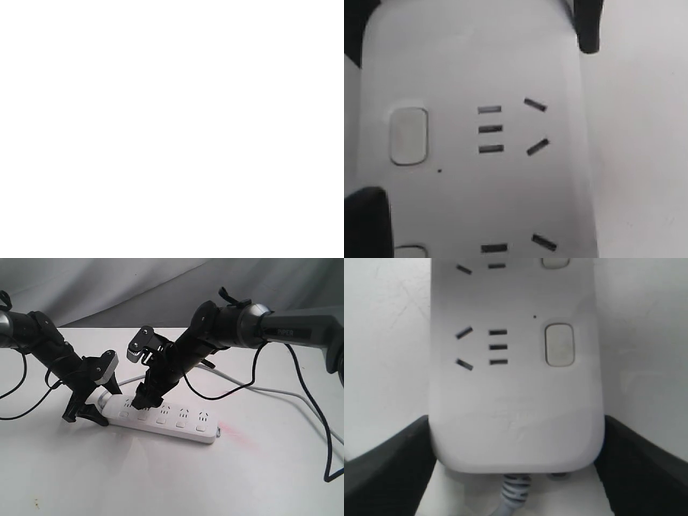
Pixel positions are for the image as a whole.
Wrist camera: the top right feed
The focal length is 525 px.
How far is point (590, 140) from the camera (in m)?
0.184
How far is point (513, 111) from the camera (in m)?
0.160
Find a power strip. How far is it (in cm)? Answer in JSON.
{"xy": [484, 193], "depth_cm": 15.3}
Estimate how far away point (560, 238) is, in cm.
15.0
